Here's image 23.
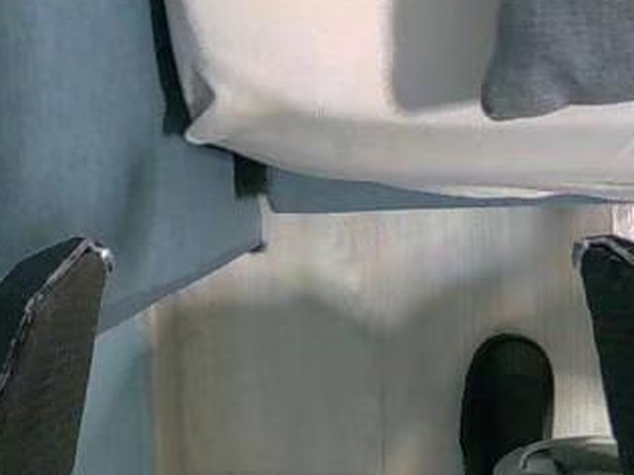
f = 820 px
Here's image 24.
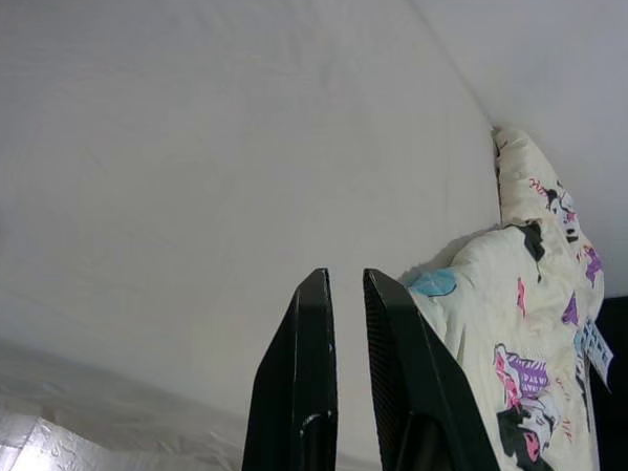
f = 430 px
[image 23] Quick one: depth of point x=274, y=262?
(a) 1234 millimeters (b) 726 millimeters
b

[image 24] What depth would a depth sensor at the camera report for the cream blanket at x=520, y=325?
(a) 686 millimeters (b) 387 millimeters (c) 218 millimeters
a

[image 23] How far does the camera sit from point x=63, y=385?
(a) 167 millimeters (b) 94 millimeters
b

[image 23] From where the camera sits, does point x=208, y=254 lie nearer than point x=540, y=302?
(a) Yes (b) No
a

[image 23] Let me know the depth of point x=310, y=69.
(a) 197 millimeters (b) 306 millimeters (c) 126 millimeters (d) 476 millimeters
b

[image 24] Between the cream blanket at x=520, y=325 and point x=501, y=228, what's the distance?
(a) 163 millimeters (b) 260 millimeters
b

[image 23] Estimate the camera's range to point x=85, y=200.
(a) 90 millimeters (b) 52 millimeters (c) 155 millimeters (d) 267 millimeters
d

